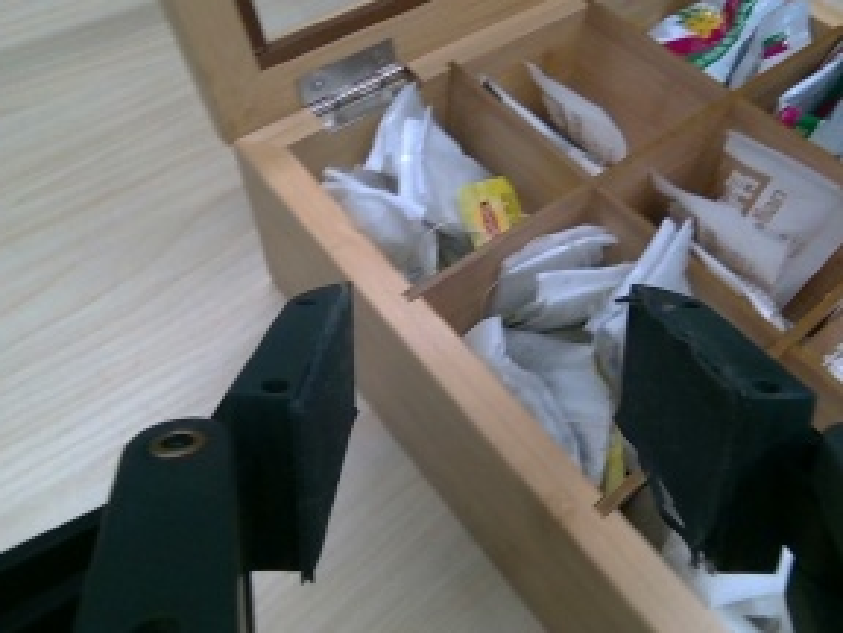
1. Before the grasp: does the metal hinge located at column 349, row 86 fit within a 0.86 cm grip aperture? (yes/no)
no
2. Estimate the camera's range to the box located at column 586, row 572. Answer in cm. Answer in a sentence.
The estimated depth of the box located at column 586, row 572 from the camera is 14.0 cm.
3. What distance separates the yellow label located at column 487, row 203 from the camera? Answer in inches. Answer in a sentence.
The estimated depth of the yellow label located at column 487, row 203 from the camera is 8.0 in.
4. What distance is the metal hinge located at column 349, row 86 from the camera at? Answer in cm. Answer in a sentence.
The estimated depth of the metal hinge located at column 349, row 86 from the camera is 21.5 cm.
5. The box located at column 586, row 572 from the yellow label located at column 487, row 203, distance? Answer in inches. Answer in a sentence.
A string stretched from the box located at column 586, row 572 to the yellow label located at column 487, row 203 would measure 4.4 in.
